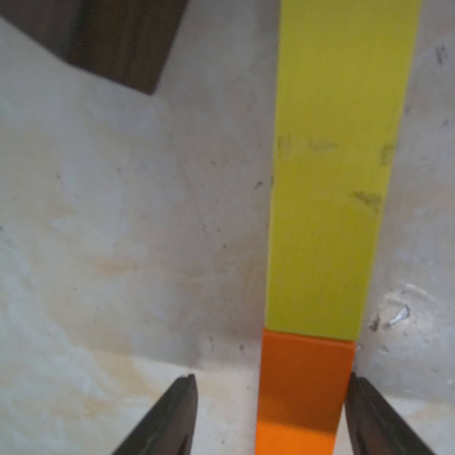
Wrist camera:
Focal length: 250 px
### What distance lies between the flat orange wooden bar near (304, 378) and the tips of the gripper? Measure in inches. Round it.
1 in.

